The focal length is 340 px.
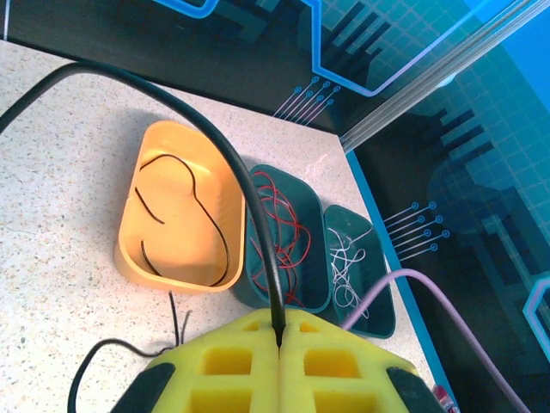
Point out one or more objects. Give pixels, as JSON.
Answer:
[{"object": "orange tray", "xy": [127, 251]}, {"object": "black cable", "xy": [275, 297]}]

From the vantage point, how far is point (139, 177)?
19.19 inches

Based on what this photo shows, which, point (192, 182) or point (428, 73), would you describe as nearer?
point (192, 182)

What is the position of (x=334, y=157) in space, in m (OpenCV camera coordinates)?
(0.157, -0.128, 0.877)

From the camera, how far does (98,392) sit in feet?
1.14

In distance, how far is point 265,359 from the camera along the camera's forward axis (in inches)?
2.56

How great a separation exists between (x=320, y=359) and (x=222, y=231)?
0.46 m

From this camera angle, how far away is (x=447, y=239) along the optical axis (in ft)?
2.53

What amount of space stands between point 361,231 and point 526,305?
34.9cm

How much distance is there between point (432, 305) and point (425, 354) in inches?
4.50

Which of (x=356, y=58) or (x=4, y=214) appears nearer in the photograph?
(x=4, y=214)

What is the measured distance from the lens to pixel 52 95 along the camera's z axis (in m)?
0.47

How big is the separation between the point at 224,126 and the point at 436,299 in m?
0.62

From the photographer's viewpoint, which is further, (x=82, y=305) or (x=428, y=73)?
(x=428, y=73)

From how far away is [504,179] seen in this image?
0.69 m

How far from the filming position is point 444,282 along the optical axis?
77.1 centimetres

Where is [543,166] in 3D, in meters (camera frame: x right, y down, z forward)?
(0.522, -0.077, 0.643)

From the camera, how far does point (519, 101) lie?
26.60 inches
